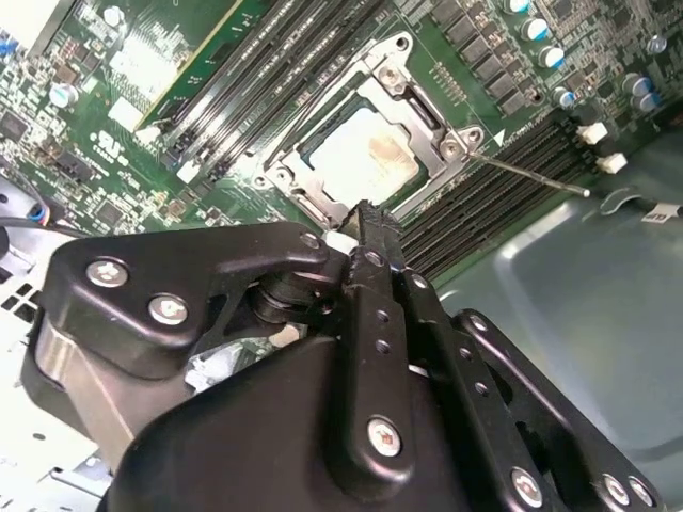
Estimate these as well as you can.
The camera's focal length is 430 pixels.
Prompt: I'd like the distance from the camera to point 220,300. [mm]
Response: Point 220,300 sits about 93mm away.

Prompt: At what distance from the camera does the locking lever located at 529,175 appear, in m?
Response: I'd say 0.214m.

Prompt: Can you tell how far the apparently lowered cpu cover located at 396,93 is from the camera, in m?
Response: The camera is 0.193m from the apparently lowered cpu cover located at 396,93.

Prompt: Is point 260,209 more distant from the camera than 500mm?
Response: no

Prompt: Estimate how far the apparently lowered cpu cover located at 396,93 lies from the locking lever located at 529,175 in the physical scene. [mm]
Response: I'd say 81mm.

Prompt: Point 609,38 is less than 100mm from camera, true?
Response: no

